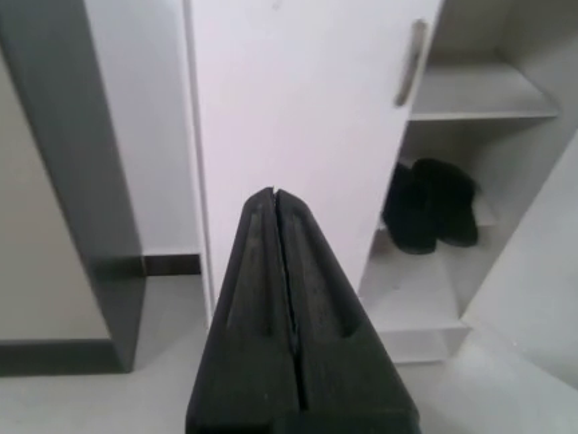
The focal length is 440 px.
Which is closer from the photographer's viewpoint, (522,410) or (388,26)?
(388,26)

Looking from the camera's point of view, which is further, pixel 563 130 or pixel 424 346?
pixel 424 346

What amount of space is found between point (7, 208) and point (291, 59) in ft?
1.298

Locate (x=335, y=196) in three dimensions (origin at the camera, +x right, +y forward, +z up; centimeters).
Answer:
(5.8, 58.8, 2.6)

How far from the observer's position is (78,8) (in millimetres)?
588

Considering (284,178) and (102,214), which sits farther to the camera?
(102,214)

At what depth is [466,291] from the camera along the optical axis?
0.844 m

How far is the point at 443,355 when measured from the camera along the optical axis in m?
0.942

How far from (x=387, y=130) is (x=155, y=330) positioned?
682mm

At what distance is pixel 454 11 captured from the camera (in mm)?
722

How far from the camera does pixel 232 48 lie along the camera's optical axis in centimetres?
42.7

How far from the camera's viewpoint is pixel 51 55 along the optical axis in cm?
50.1

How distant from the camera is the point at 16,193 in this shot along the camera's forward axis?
51.1 cm

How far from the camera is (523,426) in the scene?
0.886 m

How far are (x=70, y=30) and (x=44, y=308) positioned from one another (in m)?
0.430

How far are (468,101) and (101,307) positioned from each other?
623 mm

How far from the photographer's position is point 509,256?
28.32 inches

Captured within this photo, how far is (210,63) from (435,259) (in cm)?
69.0

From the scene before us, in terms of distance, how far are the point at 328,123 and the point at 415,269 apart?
0.529 meters

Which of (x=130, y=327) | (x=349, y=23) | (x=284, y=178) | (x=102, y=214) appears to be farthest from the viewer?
(x=130, y=327)

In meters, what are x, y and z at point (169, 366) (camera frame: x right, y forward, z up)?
(-0.250, 0.893, -0.311)

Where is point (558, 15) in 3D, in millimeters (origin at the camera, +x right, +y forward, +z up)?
(349, 624, 263)

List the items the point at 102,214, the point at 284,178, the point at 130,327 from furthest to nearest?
1. the point at 130,327
2. the point at 102,214
3. the point at 284,178
